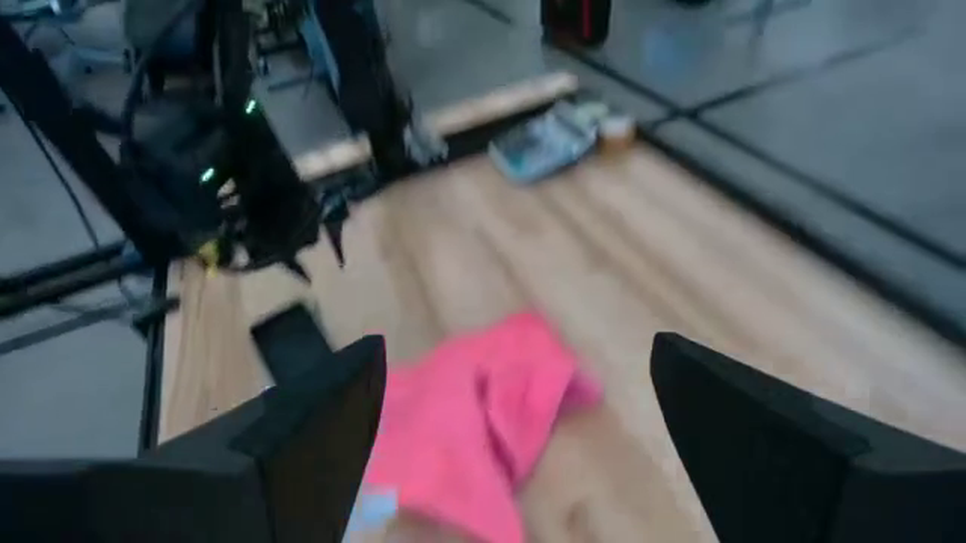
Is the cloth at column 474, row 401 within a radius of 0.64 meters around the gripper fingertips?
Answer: Yes.
